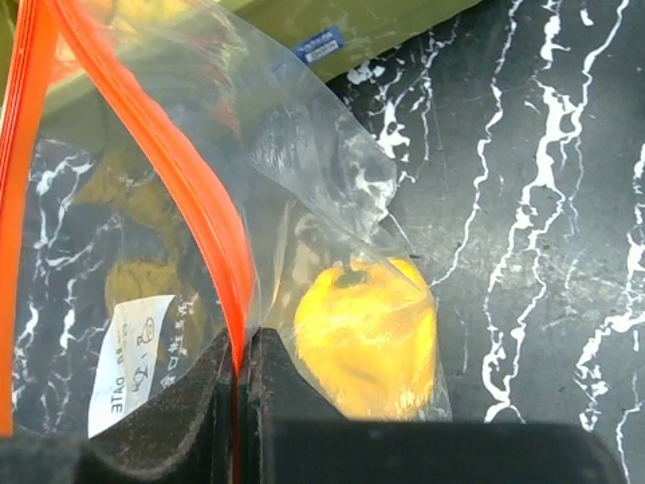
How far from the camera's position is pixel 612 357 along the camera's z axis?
34.6cm

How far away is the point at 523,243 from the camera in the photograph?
366 millimetres

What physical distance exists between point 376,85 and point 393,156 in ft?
0.17

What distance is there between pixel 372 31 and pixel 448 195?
0.11 meters

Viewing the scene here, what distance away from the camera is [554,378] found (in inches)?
13.78

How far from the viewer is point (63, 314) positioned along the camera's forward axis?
0.41 metres

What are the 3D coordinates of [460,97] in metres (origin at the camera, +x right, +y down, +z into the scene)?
(0.088, -0.093, 0.387)

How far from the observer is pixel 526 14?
15.24 inches

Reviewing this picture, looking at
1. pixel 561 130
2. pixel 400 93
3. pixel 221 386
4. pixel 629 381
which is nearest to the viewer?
pixel 221 386

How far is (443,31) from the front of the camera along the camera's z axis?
1.300ft

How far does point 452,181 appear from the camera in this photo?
0.38m

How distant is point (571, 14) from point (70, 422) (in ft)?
1.43

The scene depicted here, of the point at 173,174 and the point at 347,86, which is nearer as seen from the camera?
the point at 173,174

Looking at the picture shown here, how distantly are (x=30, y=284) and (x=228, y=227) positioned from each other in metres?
0.36

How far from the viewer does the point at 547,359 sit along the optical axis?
353 millimetres

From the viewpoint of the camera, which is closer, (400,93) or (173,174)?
(173,174)

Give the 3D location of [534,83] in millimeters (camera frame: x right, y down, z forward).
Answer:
(131, -98, 379)

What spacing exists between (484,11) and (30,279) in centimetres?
37.1

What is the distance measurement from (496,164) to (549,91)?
0.05 m

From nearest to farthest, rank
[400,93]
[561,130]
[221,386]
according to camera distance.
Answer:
1. [221,386]
2. [561,130]
3. [400,93]

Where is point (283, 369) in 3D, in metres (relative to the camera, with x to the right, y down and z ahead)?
(-0.008, 0.025, 0.111)

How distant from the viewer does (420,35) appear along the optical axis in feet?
1.31

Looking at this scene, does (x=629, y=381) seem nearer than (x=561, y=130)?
Yes
